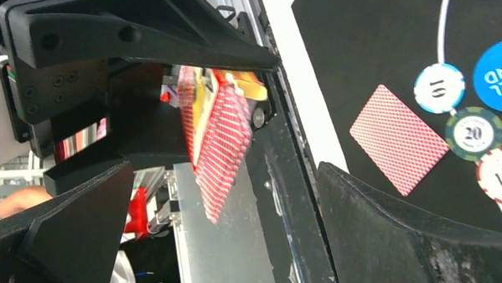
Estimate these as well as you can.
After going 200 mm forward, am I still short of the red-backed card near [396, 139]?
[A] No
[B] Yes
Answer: [A]
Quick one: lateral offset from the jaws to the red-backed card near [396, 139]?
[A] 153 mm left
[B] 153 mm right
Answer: [B]
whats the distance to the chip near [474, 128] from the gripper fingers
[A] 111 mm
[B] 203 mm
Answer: [B]
